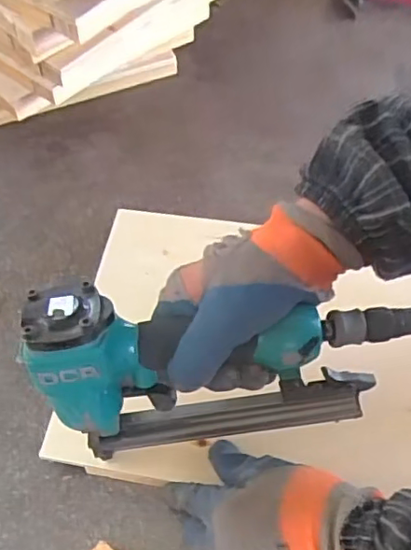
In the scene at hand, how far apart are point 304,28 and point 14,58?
40.9cm

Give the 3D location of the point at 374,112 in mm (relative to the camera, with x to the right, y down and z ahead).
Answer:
(95, -89, 366)

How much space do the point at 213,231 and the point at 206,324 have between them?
0.275 meters

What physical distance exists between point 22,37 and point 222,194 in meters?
0.260

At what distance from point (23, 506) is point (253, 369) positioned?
0.787 ft

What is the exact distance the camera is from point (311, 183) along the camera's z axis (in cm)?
36.5

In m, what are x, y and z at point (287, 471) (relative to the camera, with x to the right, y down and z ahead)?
(0.059, 0.141, 0.401)

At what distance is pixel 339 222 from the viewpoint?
36.3 centimetres

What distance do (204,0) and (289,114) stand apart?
6.58 inches

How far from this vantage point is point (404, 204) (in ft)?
1.126

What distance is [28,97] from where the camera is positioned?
2.261ft

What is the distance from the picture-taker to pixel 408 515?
0.333 metres

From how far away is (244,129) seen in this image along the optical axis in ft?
2.506

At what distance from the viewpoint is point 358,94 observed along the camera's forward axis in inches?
32.03

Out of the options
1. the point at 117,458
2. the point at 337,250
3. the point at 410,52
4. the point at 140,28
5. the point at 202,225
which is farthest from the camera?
the point at 410,52

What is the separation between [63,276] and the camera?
2.034 feet

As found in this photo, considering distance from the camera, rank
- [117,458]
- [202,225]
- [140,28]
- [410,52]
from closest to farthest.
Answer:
[117,458] < [202,225] < [140,28] < [410,52]

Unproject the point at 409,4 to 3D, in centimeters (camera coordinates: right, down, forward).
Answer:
(27.4, -35.9, 90.5)

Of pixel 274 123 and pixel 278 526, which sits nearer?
pixel 278 526

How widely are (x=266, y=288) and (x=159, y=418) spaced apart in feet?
0.489

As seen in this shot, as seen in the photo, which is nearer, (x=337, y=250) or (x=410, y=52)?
(x=337, y=250)

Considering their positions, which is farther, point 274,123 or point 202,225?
point 274,123

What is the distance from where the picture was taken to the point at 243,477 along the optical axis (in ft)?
1.362
